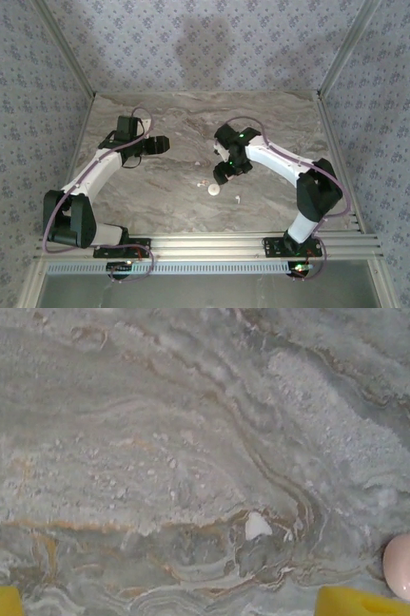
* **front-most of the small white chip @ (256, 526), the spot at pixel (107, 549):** the spot at pixel (107, 549)
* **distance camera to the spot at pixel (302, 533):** 29.9 cm
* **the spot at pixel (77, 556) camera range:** 21.6 cm
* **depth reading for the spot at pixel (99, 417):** 23.4 cm
